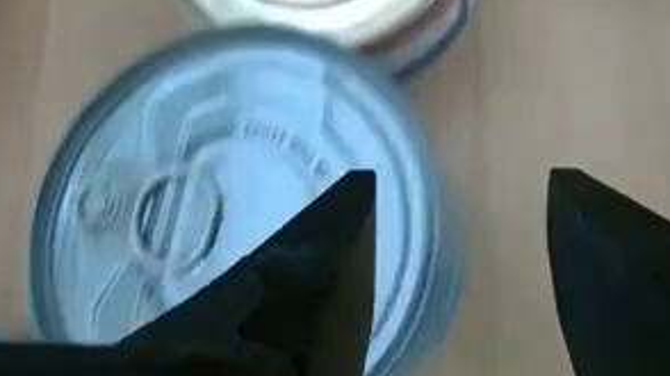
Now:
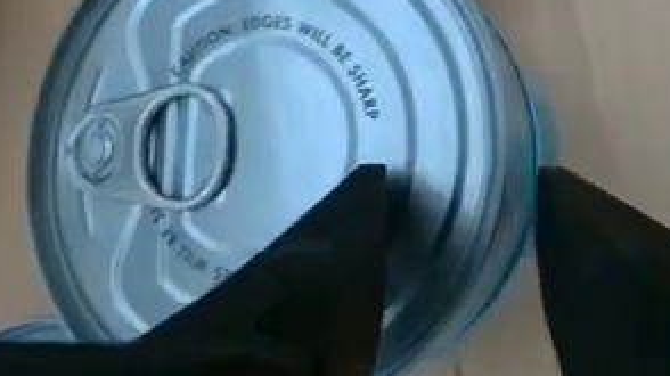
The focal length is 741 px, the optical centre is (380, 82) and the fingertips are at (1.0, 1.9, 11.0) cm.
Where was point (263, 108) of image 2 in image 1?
[248, 200]
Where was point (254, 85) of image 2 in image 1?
[244, 180]
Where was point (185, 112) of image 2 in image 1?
[182, 190]
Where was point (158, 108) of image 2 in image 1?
[159, 182]
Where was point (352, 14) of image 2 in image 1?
[332, 140]
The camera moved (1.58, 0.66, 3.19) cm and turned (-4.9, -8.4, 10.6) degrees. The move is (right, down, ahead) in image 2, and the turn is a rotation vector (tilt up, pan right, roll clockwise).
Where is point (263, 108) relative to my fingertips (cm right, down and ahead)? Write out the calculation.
Match in image 1: (248, 200)
Lens distortion: small
With the camera's turn undone = (248, 200) rotated by (4.9, 8.4, -10.6) degrees = (376, 147)
Parallax in x = 376 - 263 = 113 px
Pixels from centre = 376 - 380 = -4 px
Depth = (focal length * move right - pixels from centre * move ahead) / parallax = (741 * 1.58 - (-4) * 3.19) / 113 = (1170.78 - (-12.76)) / 113 = 1183.54 / 113 = 10.5 cm
Right of the camera = (x - centre x) * depth / focal length = (263 - 380) * 10.5 / 741 = -1.7 cm
Down from the camera = (y - centre y) * depth / focal length = (108 - 82) * 10.5 / 741 = 0.4 cm
Offset = (right, down, depth) - fingertips = (-1.7, 0.4, 10.5) - (1.0, 1.9, 11.0) = (-2.7, -1.5, -0.5) cm
Between the fingers? maybe
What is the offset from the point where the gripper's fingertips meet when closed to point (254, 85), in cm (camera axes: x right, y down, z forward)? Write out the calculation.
Match in image 1: (244, 180)
Lens distortion: small
With the camera's turn undone = (244, 180) rotated by (4.9, 8.4, -10.6) degrees = (368, 128)
Parallax in x = 368 - 254 = 114 px
Pixels from centre = 368 - 380 = -12 px
Depth = (focal length * move right - pixels from centre * move ahead) / parallax = (741 * 1.58 - (-12) * 3.19) / 114 = (1170.78 - (-38.28)) / 114 = 1209.06 / 114 = 10.6 cm
Right of the camera = (x - centre x) * depth / focal length = (254 - 380) * 10.6 / 741 = -1.8 cm
Down from the camera = (y - centre y) * depth / focal length = (85 - 82) * 10.6 / 741 = 0.0 cm
Offset = (right, down, depth) - fingertips = (-1.8, 0.0, 10.6) - (1.0, 1.9, 11.0) = (-2.8, -1.9, -0.4) cm
Between the fingers? no
